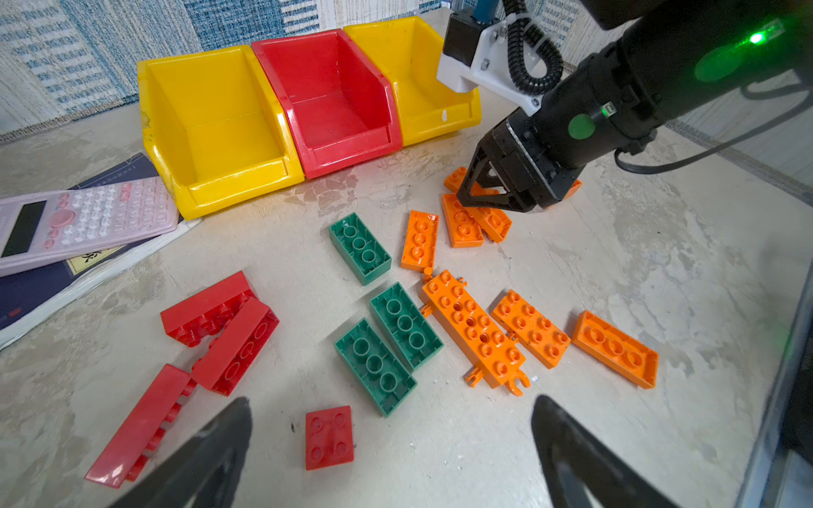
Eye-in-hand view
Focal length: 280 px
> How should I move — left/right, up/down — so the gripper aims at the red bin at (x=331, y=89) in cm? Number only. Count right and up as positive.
-8.3, 9.2
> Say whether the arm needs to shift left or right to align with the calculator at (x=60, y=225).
left
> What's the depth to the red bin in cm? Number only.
42.9
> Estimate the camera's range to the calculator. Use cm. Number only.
25.8
